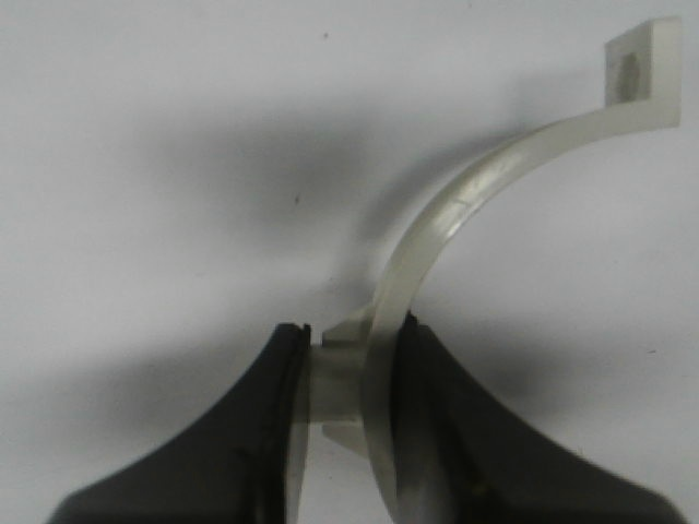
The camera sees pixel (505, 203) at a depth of 168 mm.
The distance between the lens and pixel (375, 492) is 166 mm.
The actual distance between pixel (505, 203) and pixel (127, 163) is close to 112 mm.
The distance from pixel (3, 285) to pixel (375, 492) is 122 mm.
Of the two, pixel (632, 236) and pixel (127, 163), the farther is pixel (632, 236).
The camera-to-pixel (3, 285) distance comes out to 145 mm.
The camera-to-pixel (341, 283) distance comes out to 160 mm.
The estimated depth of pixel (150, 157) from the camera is 150 mm.
